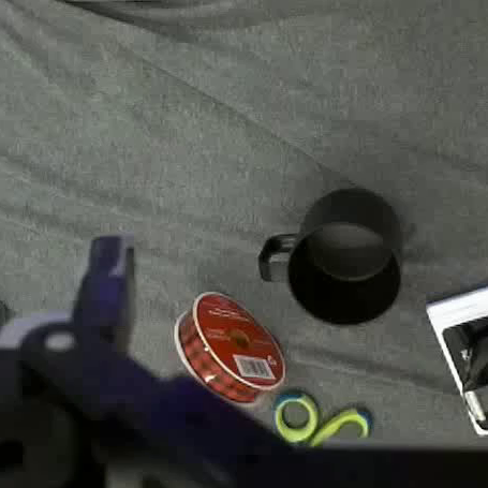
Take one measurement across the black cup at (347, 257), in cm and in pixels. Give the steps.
Real size: about 10.1 cm
Edges: (296, 299), (397, 219)
Size in pixels = sqrt((397 - 296)^2 + (299 - 219)^2) = 129 px
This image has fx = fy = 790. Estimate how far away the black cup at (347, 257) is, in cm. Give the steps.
Depth = focal length * real size / size in pixels = 790 * 10.1 / 129 = 61.9 cm
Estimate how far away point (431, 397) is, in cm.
68.8
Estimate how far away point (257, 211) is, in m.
0.681
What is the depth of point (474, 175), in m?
0.626
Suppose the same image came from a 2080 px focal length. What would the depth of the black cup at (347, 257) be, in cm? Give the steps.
Depth = focal length * real size / size in pixels = 2080 * 10.1 / 129 = 162.9 cm
